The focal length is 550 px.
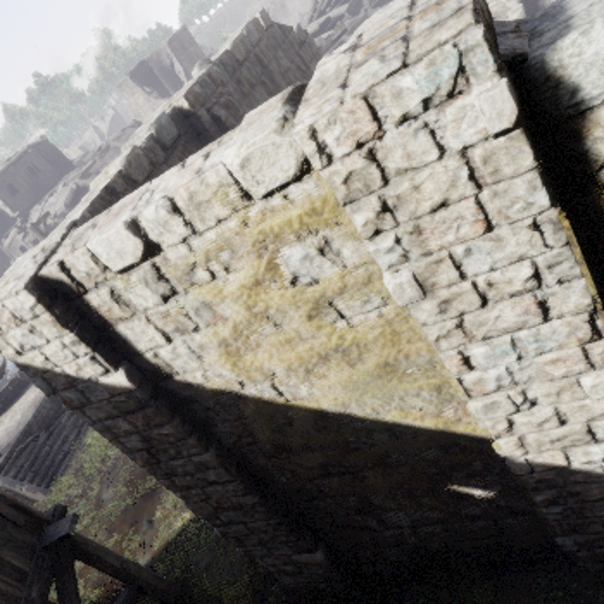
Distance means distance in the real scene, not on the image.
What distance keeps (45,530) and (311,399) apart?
644 cm

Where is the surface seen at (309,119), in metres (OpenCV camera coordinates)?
(0.04, -1.21, 3.83)

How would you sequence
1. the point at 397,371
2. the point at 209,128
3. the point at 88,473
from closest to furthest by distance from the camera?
the point at 397,371
the point at 209,128
the point at 88,473

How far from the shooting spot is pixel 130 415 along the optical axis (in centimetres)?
670

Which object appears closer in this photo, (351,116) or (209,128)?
(351,116)

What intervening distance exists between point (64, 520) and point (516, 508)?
7457mm

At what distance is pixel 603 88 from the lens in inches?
145

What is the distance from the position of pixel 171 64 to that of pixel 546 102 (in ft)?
186

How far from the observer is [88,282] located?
18.7 feet

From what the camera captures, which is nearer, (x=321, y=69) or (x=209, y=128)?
(x=321, y=69)

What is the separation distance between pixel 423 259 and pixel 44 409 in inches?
835

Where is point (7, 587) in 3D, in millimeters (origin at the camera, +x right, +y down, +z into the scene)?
(-4628, 4481, 8080)

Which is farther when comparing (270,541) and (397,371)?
(270,541)

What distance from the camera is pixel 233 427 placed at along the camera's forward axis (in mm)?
6860

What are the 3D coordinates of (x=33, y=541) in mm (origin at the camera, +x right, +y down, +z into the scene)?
(-4708, 4183, 9096)

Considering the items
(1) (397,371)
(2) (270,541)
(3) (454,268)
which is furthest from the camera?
(2) (270,541)

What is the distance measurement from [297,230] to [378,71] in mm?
1486

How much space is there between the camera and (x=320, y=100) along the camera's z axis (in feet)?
12.9

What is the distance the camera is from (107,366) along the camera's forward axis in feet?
20.2

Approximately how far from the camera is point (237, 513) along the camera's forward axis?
7856 millimetres

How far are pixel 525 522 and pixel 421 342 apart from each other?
335 centimetres

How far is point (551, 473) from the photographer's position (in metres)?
5.77

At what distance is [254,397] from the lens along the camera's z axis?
20.9 feet
